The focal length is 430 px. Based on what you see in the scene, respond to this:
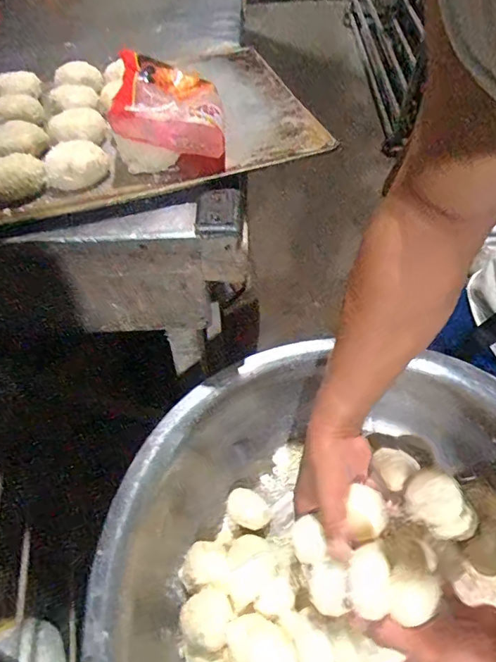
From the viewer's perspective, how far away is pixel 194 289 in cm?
50.0

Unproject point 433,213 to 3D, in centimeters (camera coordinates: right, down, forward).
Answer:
(15.7, -10.0, 37.0)

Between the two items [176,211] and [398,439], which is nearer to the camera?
[176,211]

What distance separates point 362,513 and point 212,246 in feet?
1.02

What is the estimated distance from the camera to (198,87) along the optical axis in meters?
0.49

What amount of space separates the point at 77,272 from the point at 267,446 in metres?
0.32

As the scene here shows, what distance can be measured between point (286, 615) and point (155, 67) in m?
0.61

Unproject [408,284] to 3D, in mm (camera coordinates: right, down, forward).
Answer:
(146, -42, 395)

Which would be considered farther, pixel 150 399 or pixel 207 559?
pixel 150 399

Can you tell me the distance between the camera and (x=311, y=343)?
53.6cm

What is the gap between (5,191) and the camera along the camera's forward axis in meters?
0.42

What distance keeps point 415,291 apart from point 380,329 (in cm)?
4.7

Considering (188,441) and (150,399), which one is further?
(150,399)

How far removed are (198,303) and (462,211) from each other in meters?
0.30

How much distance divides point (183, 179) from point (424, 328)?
277 millimetres

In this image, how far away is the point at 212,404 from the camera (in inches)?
19.59

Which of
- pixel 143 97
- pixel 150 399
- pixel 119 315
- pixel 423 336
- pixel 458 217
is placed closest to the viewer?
pixel 458 217

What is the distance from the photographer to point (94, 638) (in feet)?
1.19

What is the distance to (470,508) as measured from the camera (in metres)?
0.48

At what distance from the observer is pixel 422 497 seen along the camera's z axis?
488 millimetres

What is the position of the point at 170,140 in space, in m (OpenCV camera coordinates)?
(-0.079, -0.194, 0.444)

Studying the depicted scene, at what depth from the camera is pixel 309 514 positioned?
0.45m

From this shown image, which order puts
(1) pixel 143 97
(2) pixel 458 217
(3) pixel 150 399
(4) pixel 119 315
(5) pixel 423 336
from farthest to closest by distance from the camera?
1. (3) pixel 150 399
2. (4) pixel 119 315
3. (1) pixel 143 97
4. (5) pixel 423 336
5. (2) pixel 458 217
